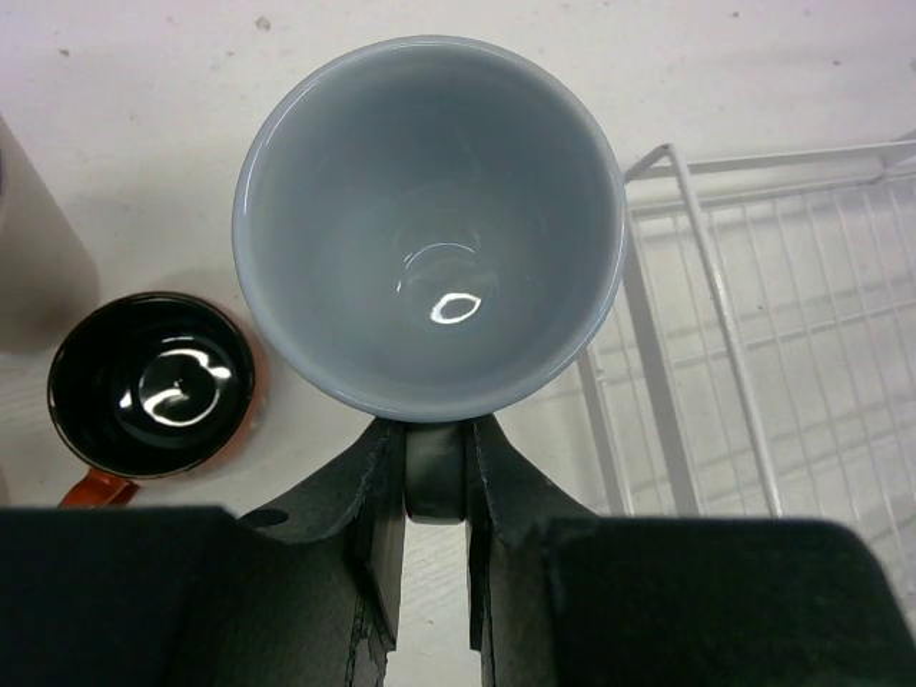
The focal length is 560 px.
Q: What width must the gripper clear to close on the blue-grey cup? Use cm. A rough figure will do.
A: 8 centimeters
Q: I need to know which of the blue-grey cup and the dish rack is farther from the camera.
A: the dish rack
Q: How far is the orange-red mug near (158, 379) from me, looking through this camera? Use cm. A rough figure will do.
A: 26 centimeters
